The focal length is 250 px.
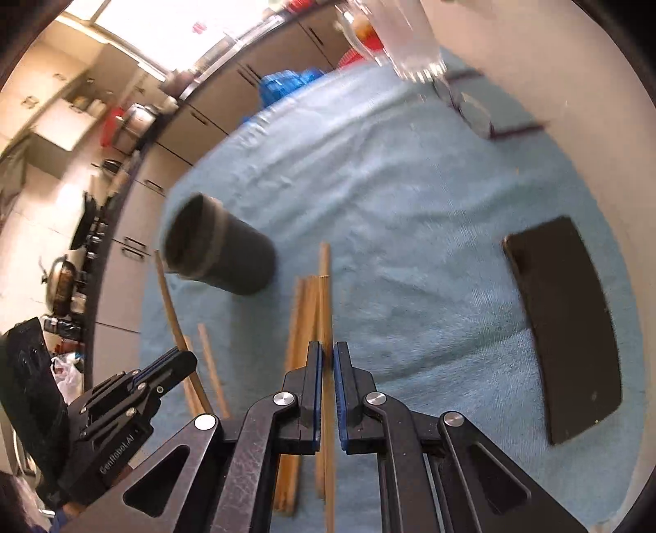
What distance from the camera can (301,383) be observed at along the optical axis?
0.293 feet

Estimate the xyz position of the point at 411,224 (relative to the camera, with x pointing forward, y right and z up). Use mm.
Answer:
(204, 76, 51)

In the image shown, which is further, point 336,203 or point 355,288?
point 336,203

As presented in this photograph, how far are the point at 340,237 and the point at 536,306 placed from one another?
0.18 m

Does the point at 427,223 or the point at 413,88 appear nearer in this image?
the point at 427,223

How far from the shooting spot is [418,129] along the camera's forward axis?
22.7 centimetres

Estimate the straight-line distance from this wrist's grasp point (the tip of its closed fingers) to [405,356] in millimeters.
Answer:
78

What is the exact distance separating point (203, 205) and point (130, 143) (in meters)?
1.60

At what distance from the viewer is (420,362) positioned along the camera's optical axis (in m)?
0.17

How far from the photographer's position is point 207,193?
0.41 metres

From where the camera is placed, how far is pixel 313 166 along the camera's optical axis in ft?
0.94

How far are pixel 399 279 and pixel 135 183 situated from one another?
142.5 centimetres

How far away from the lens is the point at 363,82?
30.2 cm

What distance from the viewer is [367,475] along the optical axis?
0.16 m

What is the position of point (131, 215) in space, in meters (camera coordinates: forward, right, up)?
(0.947, -0.953, 0.335)

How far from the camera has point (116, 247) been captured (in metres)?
0.84

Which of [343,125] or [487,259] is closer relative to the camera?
[487,259]

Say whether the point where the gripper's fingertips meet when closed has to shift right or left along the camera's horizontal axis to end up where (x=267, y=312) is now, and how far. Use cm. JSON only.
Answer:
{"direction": "left", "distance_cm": 5.9}

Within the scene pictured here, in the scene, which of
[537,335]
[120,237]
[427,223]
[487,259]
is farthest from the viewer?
[120,237]

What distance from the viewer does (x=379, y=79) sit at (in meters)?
0.29

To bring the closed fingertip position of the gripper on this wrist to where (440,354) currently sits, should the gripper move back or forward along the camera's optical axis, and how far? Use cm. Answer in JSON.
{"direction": "forward", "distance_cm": 3.4}

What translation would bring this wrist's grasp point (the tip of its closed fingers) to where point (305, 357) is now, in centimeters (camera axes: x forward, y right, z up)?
(8.5, -1.7, -2.8)

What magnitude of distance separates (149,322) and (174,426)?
21.3 cm

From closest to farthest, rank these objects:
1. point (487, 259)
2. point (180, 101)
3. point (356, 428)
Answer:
point (356, 428) → point (487, 259) → point (180, 101)

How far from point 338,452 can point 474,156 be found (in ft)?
0.96

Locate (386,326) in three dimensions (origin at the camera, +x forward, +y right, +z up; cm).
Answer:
(19.1, 4.9, -3.3)

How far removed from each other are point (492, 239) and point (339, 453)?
213mm
